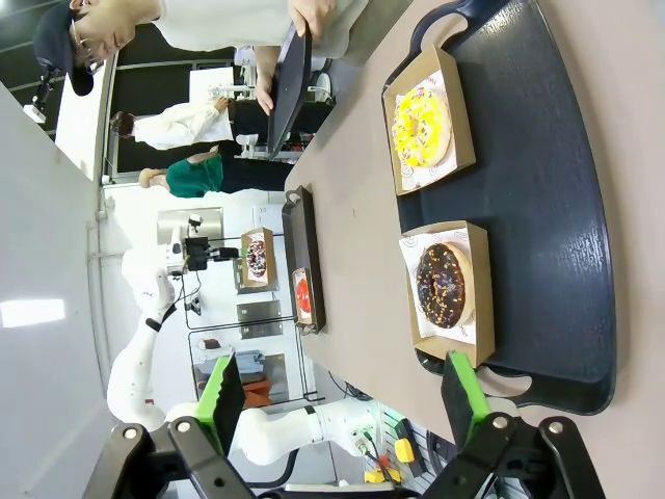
Q1. Are the camera and the brown donut @ <446, 284> separated by more than 20 cm?
(A) No
(B) Yes
A1. B

Q2. Report the point-to-point distance between the brown donut @ <446, 284> and the yellow donut @ <421, 125>.
(A) 38.6 cm
(B) 17.8 cm
A2. B

Q3. From where this photo was taken, how far away is the yellow donut @ <421, 125>?
(A) 69.9 cm
(B) 39.7 cm
A3. B

Q4. Depth to pixel <276, 301>, please.
(A) 212.6 cm
(B) 2200.0 cm
(C) 463.3 cm
(D) 1009.6 cm
A4. C

